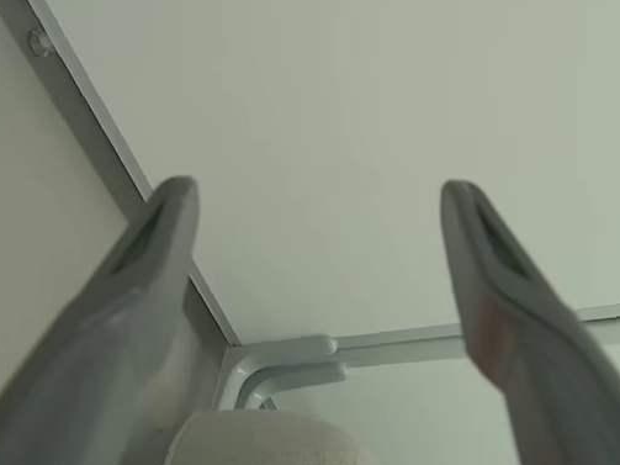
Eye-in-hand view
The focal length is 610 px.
Prompt: Is point (363,395) less than 1600 millimeters from the camera?
Response: yes

Prompt: What's the camera's distance to point (454,36) in mm?
Response: ~614 millimeters

Prompt: I want to know how far point (126,149) is from the camera. In mm, please.
Response: ~770 millimeters

Prompt: Point (229,142) or point (434,341): which one is farther away from the camera?
Response: point (434,341)

Prompt: Distance from camera: which is greater, point (610,264) or point (147,24)?
Response: point (610,264)

